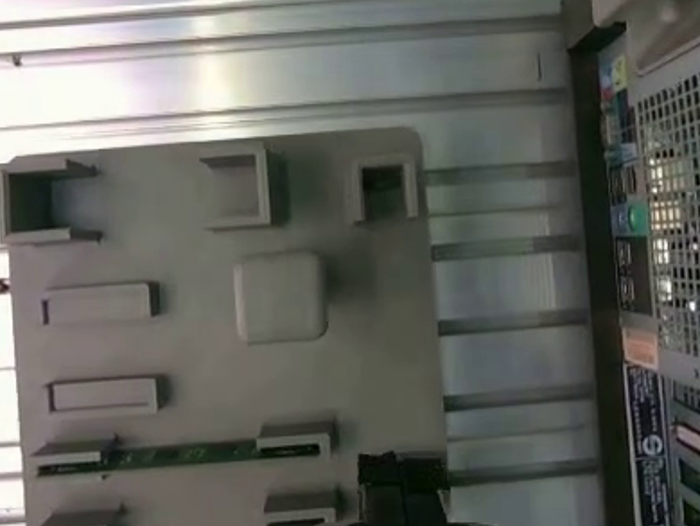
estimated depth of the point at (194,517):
37.2 centimetres.
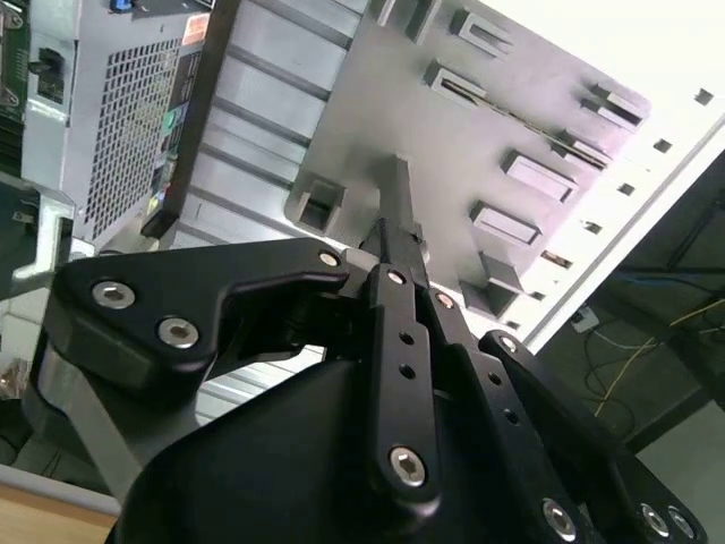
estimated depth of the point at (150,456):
6.5 centimetres.
